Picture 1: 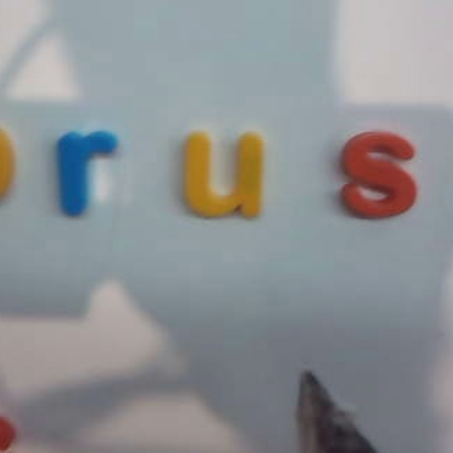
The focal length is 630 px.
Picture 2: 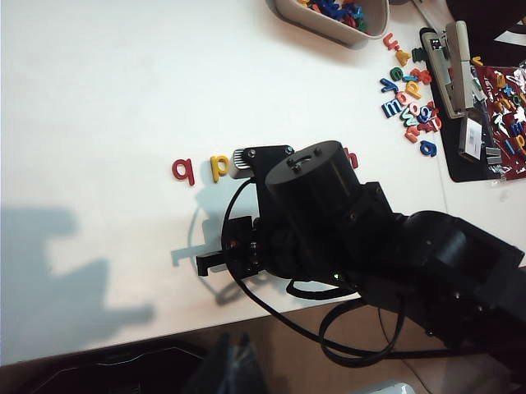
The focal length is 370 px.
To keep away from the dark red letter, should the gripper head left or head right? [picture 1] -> left
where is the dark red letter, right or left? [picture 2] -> left
